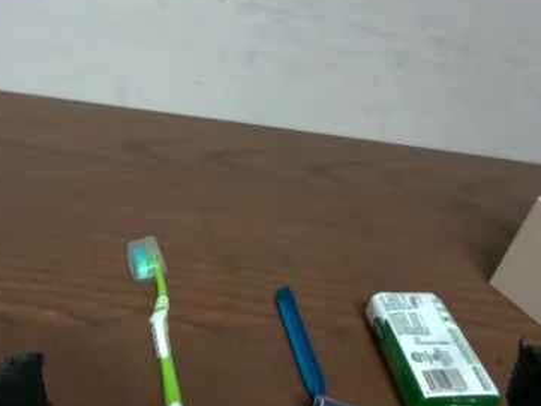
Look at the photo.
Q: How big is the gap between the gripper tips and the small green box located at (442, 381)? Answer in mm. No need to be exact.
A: about 231 millimetres
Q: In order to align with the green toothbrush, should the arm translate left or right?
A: left
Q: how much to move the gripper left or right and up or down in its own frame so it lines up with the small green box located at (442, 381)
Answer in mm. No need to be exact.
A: 104 millimetres to the right and 150 millimetres down
